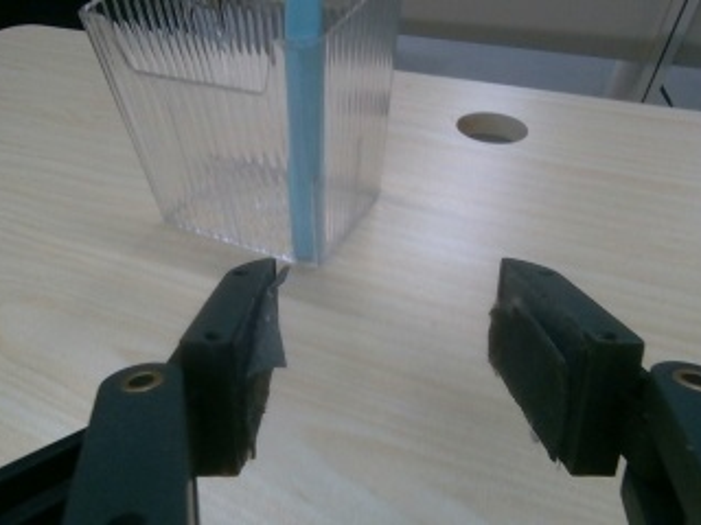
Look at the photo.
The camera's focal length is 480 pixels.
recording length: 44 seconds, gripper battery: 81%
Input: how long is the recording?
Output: the recording is 44 seconds long.
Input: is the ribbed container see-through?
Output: yes, it's clear and you can see through it.
Input: please estimate depth for the container at (x=220, y=121)
I need it in mm. Reply in plain English.
Output: Somewhere near 188 millimeters.
Input: Distance of the spot at (x=220, y=112) from the lens? I need it in mm. Reply in plain English.
Output: Around 185 millimeters.
Input: Is the spot at (x=314, y=92) further away from the camera than the spot at (x=220, y=182)?
Output: No.
Input: Depth reading at the spot at (x=489, y=296)? I need it in mm. Reply in plain English.
Output: About 215 millimeters from the camera.
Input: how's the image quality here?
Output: a bit soft and grainy
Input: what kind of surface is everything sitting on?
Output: it's a pale tabletop with a light wood grain look.
